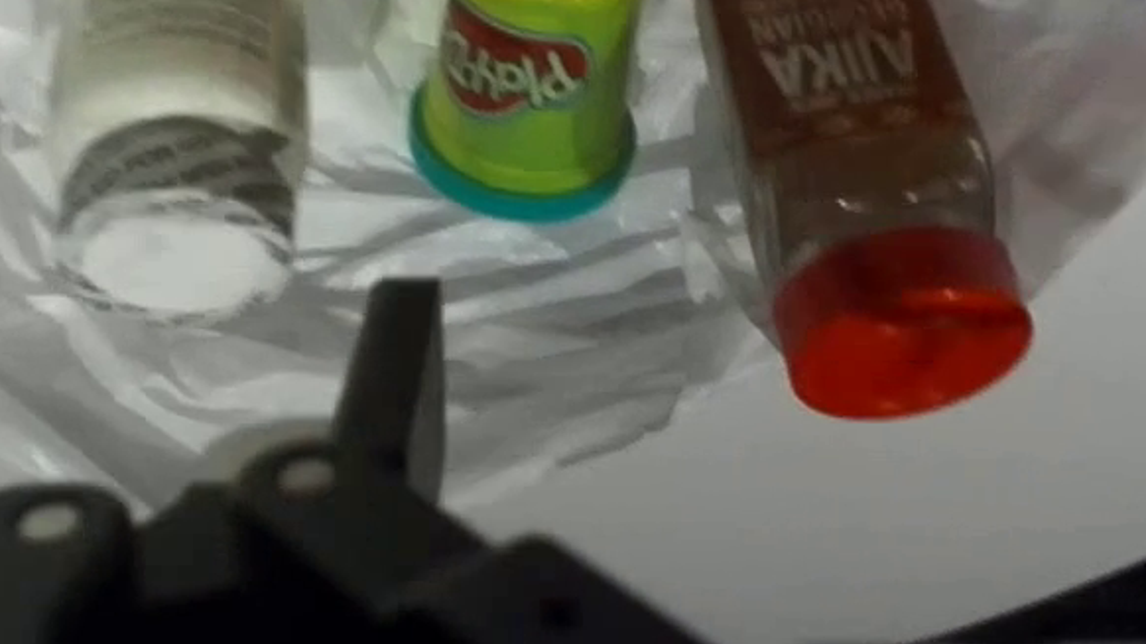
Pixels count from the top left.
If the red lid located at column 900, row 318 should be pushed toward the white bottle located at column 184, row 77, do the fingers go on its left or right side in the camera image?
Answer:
Right
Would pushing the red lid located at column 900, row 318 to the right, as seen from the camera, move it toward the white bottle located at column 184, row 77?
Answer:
No
